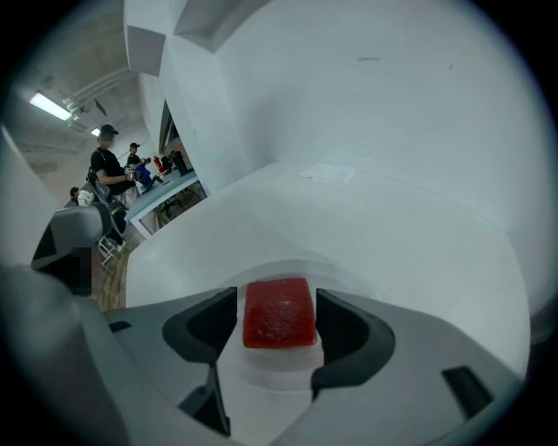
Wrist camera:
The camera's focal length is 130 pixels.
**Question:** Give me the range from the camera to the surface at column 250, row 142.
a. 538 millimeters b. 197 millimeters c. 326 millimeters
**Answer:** a.

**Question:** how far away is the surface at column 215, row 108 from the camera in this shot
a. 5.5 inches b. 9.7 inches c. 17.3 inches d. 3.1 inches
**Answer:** c.

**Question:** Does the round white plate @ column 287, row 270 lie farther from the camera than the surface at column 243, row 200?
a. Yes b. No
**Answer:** b.

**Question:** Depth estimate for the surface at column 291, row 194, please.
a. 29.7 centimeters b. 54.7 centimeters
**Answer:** a.

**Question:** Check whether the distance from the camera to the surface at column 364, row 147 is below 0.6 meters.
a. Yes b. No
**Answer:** a.

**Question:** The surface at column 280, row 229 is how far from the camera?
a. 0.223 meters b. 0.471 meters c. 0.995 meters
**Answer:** a.

